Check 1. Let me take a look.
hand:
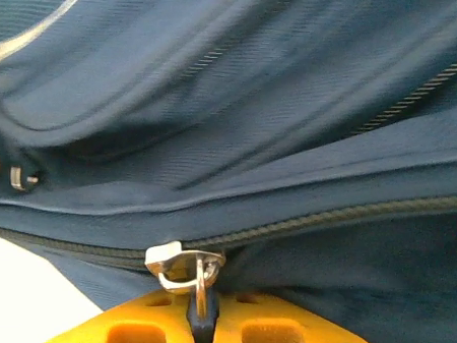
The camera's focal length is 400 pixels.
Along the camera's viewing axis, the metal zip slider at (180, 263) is 74 mm out.
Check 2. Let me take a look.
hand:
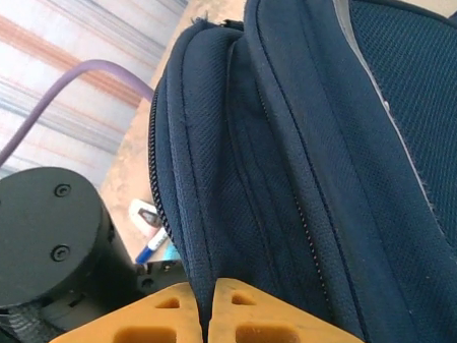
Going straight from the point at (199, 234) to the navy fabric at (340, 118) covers 81 mm.
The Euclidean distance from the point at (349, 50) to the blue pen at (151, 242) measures 446 mm.
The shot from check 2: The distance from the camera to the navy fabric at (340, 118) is 146 mm.
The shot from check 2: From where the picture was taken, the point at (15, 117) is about 666 mm away.
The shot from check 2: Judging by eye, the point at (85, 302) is 131 mm from the camera.
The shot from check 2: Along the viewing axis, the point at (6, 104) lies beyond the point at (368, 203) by 510 mm.
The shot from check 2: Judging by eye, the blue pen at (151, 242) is 551 mm from the camera.
